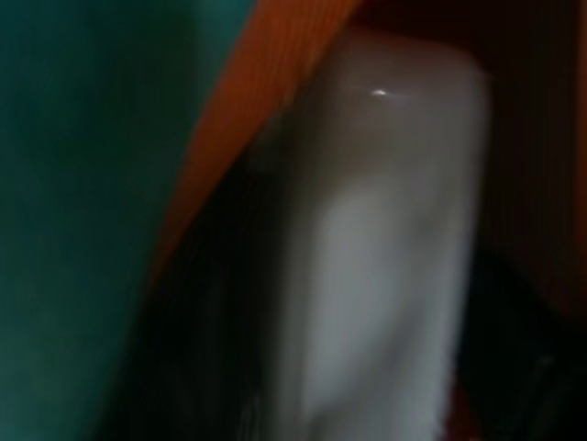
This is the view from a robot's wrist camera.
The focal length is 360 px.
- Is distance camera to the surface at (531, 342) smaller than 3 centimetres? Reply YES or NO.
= NO.
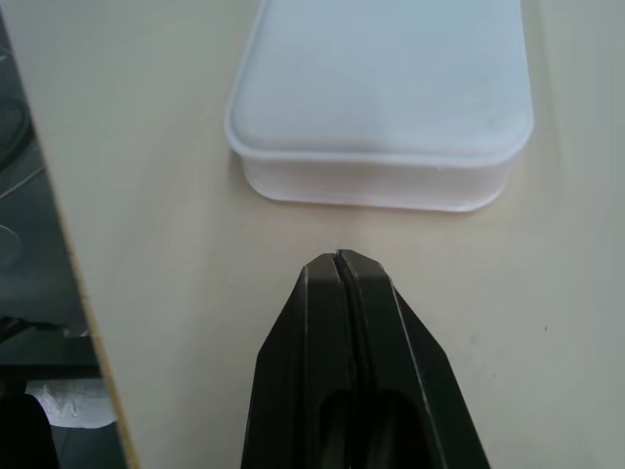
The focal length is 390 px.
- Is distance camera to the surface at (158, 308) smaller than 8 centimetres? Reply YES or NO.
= NO.
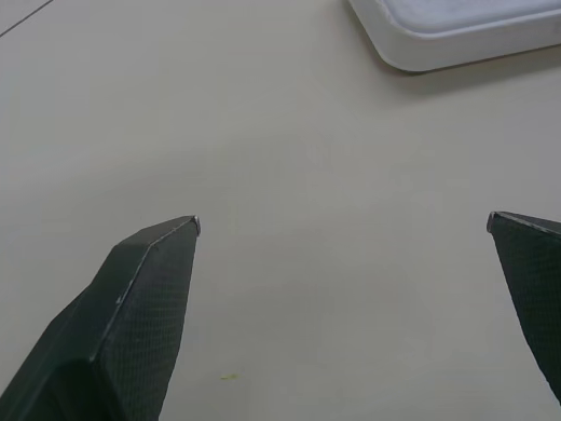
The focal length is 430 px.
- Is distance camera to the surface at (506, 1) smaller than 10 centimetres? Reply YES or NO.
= NO.
